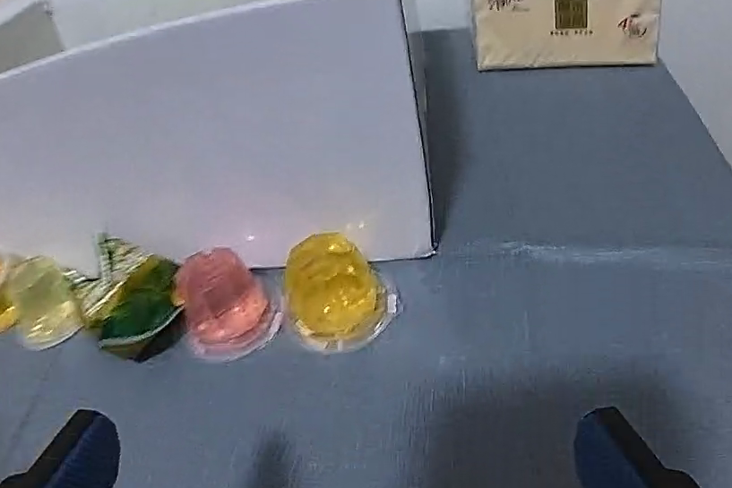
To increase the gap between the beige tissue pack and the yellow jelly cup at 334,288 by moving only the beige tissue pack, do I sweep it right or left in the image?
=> right
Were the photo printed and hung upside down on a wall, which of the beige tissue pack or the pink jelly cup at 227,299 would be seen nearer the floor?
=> the beige tissue pack
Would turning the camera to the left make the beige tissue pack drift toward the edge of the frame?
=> yes
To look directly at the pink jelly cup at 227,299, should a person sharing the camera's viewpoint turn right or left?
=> left
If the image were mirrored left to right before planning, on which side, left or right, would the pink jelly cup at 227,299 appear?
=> right
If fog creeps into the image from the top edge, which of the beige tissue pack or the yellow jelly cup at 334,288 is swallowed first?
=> the beige tissue pack
